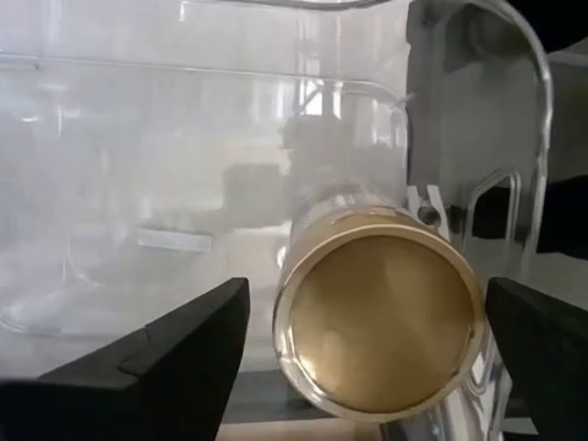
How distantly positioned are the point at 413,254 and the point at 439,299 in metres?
0.015

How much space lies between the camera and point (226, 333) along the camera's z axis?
90mm

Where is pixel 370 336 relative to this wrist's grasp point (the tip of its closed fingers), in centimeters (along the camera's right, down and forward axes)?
(0.0, 1.2, 0.1)

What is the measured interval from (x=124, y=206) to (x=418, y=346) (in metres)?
0.169

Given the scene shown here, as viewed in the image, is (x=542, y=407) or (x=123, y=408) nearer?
(x=123, y=408)

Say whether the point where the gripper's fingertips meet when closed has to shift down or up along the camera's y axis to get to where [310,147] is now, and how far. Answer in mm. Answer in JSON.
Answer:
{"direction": "up", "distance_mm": 58}

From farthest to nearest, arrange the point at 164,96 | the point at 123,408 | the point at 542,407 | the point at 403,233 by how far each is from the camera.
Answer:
the point at 164,96, the point at 403,233, the point at 542,407, the point at 123,408

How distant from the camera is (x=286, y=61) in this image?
20.1cm

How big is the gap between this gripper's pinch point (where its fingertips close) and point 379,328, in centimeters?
1.1

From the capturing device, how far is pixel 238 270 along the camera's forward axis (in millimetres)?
222

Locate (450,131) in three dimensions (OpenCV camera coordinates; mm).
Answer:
(83, -47, 204)

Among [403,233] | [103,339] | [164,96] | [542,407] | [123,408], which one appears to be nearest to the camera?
[123,408]

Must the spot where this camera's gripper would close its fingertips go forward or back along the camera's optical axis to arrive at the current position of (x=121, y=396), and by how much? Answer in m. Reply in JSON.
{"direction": "back", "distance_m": 0.052}

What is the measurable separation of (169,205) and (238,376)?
107 millimetres

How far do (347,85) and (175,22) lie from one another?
0.291 feet

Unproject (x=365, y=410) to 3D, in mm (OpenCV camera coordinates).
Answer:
(21, 55, 112)

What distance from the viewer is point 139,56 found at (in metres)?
0.202

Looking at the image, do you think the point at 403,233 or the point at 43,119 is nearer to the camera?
the point at 403,233

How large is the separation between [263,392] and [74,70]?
199 mm

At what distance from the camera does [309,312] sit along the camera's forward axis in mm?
109

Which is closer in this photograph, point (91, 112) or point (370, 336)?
point (370, 336)

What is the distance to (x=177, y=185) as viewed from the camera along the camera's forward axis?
0.214 meters

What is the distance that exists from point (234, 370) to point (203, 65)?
0.516 feet

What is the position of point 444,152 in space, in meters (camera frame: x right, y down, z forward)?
(0.081, -0.037, 0.206)

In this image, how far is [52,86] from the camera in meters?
0.206

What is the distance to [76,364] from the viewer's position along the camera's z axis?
0.065 metres

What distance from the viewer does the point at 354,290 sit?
0.108 meters
